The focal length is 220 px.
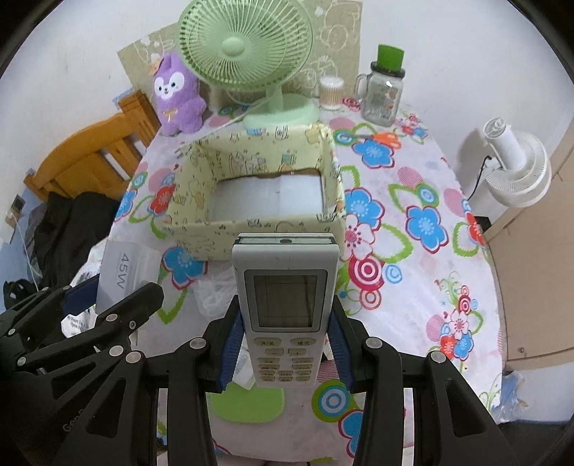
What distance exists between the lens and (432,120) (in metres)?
0.49

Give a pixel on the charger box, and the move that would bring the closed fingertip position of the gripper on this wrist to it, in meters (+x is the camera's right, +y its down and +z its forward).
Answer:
(124, 276), offset (-0.102, -0.017, -0.018)

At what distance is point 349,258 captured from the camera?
286mm

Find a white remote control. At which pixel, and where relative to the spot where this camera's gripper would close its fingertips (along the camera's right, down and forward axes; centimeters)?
[285,308], offset (-0.1, -0.8, -3.4)

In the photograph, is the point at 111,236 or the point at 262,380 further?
the point at 111,236

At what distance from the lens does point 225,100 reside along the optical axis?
0.49 metres

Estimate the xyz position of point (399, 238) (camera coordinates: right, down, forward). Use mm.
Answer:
(165, -10, 291)

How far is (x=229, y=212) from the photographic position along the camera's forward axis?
32.9 centimetres

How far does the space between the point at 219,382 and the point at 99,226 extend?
91.8 cm

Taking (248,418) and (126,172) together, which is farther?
(126,172)

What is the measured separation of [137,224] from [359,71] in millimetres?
617

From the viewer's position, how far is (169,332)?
0.866ft

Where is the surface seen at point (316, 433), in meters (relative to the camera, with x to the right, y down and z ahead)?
(0.037, 0.228, 0.193)

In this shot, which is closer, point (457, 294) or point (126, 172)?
point (457, 294)

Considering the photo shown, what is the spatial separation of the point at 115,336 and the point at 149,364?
33 millimetres

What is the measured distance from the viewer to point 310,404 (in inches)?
8.34

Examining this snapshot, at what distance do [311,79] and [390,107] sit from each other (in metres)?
0.22

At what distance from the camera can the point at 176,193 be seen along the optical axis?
239mm

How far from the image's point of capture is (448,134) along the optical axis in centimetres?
52.8
